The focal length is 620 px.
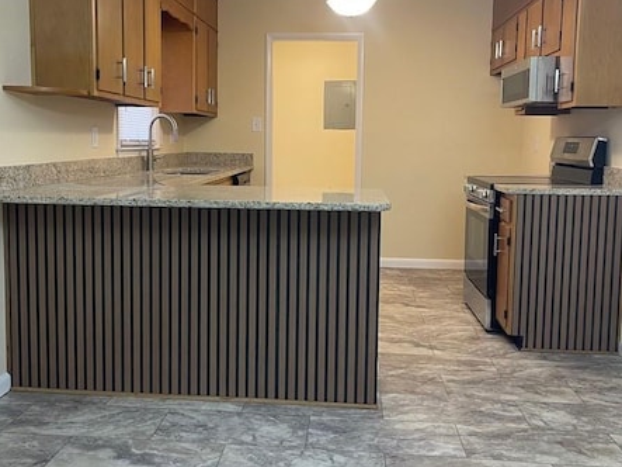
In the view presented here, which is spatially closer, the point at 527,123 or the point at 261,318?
the point at 261,318

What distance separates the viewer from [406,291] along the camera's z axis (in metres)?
4.66

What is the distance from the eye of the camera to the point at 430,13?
511cm

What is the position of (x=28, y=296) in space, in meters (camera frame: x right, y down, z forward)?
(-1.22, 0.27, 2.67)

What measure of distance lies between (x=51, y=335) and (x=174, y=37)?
2601mm

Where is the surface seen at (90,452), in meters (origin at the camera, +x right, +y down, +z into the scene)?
(-0.77, 0.76, 2.20)

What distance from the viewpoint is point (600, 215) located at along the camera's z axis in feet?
10.7

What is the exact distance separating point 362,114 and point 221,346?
3.12 meters

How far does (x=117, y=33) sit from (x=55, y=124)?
0.55 meters

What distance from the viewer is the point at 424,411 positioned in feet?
8.55

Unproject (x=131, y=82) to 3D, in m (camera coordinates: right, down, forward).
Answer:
(-0.95, -0.79, 3.20)

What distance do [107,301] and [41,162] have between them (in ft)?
2.54

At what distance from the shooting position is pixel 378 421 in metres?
2.51

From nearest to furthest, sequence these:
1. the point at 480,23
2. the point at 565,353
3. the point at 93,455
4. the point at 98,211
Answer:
the point at 93,455 < the point at 98,211 < the point at 565,353 < the point at 480,23

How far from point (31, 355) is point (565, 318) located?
2.65 meters

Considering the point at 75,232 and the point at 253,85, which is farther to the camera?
the point at 253,85

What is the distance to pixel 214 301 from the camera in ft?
8.62

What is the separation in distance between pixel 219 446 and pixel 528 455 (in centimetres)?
109

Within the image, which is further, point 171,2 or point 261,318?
point 171,2

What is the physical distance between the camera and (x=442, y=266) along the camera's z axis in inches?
215

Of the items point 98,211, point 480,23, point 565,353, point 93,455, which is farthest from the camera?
point 480,23

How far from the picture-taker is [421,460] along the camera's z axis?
2.20 metres

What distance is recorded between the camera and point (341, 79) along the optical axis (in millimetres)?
6440
